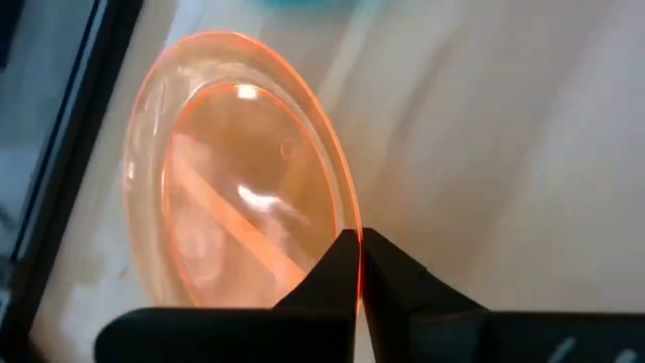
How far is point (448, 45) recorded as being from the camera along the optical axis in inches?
5.56

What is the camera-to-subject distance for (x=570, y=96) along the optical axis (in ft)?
0.401

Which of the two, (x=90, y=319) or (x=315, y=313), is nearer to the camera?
(x=315, y=313)

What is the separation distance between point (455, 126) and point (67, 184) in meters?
0.279

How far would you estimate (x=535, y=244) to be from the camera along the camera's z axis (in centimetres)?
12.4

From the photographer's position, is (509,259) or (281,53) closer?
(509,259)

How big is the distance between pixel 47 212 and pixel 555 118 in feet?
1.085

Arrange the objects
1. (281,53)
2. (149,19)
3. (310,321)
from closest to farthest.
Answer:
(310,321), (281,53), (149,19)

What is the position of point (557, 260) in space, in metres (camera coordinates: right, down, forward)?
(0.087, 0.029, 0.121)

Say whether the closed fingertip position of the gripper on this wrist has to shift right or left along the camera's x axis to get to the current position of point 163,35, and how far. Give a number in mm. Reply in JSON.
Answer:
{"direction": "left", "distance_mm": 117}

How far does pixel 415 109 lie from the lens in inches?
5.73

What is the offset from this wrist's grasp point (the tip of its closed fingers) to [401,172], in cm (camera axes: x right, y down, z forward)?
(2.4, -2.4, 3.7)

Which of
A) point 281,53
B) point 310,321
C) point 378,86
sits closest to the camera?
point 310,321

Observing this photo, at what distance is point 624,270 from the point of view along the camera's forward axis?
4.46 inches

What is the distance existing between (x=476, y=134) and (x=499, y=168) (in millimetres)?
17

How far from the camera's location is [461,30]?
0.139m

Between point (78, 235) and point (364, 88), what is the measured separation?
236mm

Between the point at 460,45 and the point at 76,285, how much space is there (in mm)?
295

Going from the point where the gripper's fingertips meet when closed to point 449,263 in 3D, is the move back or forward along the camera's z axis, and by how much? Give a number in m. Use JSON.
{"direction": "forward", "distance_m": 0.027}

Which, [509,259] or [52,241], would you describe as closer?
[509,259]

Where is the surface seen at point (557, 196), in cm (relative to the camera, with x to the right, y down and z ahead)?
(8.8, 0.4, 12.2)

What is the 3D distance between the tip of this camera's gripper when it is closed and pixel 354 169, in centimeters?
5.3

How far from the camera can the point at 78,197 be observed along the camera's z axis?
9.59 inches

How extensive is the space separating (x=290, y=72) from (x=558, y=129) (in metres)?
0.121

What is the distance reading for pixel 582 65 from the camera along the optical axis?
12.1 centimetres

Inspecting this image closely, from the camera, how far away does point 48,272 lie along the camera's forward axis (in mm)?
254

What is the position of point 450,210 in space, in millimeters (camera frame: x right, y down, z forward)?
(53, 11, 137)
